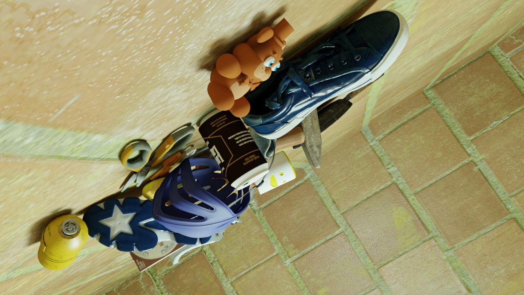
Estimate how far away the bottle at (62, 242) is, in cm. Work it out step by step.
Opposite edges: (77, 216), (44, 267)
Real span parallel to the image plane ≈ 11.0 cm
Span in the image = √((77 - 44)² + (267 - 216)²) = 61 px
Focal length ≈ 380 px
Distance = focal length × real span / span in the image = 380 × 11.0 / 61 = 68.5 cm
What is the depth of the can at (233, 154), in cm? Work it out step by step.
Opposite edges: (210, 112), (253, 182)
Real span parallel to the image plane ≈ 13.9 cm
Span in the image = √((253 - 210)² + (182 - 112)²) = 82 px
Distance = focal length × real span / span in the image = 380 × 13.9 / 82 = 64.4 cm
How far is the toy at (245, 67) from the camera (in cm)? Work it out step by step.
Opposite edges: (283, 18), (221, 110)
Real span parallel to the image plane ≈ 13.5 cm
Span in the image = √((283 - 221)² + (110 - 18)²) = 111 px
Distance = focal length × real span / span in the image = 380 × 13.5 / 111 = 46.2 cm
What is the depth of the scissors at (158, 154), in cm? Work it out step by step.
Opposite edges: (120, 192), (194, 127)
Real span parallel to the image plane ≈ 16.9 cm
Span in the image = √((194 - 120)² + (192 - 127)²) = 98 px
Distance = focal length × real span / span in the image = 380 × 16.9 / 98 = 65.5 cm
